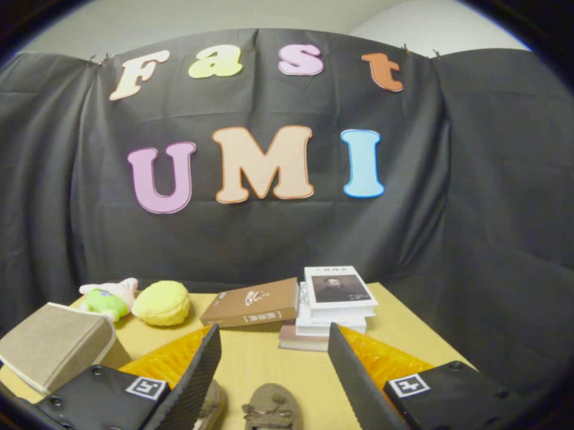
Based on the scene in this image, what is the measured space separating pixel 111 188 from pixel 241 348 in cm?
88.2

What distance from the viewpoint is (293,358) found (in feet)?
1.404

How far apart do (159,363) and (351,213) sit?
0.867 meters

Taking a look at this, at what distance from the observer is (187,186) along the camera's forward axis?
2.716ft

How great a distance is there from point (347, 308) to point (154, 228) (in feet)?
2.577

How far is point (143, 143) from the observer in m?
0.788

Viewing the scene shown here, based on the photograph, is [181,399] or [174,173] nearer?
[181,399]

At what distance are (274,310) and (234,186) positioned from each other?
531 millimetres

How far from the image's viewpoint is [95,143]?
0.754 metres

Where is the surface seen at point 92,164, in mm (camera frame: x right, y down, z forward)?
(-858, -291, 760)

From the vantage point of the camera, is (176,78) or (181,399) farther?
(176,78)

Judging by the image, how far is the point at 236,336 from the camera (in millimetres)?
511

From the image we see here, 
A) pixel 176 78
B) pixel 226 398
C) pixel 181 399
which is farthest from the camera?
pixel 176 78

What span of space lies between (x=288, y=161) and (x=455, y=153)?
72.9 centimetres

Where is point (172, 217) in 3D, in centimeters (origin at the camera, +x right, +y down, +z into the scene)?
(-44.5, 0.3, 84.2)

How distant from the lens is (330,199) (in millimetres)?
871

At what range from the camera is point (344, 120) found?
0.819 m

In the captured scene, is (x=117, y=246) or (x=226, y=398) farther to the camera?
(x=117, y=246)

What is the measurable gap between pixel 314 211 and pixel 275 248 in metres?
0.216

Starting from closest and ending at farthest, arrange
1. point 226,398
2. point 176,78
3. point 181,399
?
point 181,399 < point 226,398 < point 176,78

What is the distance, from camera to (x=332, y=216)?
88.1 cm

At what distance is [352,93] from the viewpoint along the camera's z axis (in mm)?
801

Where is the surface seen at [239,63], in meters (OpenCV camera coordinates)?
(-0.184, -0.727, 0.758)
